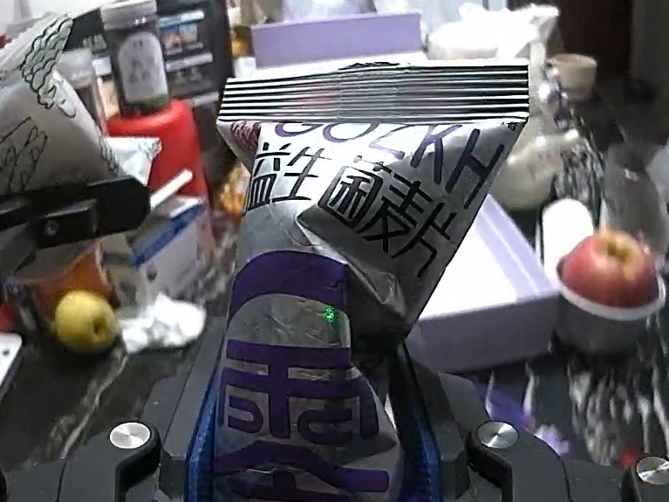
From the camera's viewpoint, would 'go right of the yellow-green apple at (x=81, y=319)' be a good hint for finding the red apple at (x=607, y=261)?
yes
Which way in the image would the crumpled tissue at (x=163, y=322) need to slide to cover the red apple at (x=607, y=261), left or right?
right
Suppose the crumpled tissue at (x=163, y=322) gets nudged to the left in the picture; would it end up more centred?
no
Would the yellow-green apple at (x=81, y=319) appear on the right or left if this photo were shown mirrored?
right
